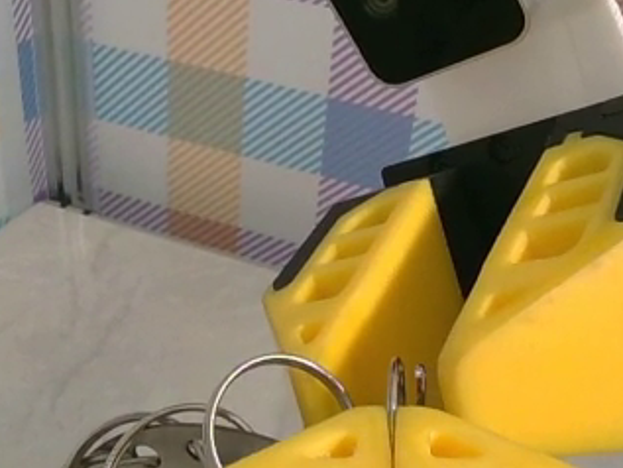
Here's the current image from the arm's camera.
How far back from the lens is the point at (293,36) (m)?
0.728 m
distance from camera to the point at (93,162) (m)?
0.895 m
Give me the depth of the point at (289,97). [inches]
30.0 in
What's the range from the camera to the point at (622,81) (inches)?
6.6 in
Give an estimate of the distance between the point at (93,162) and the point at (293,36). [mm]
302 mm
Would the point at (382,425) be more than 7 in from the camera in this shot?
nope
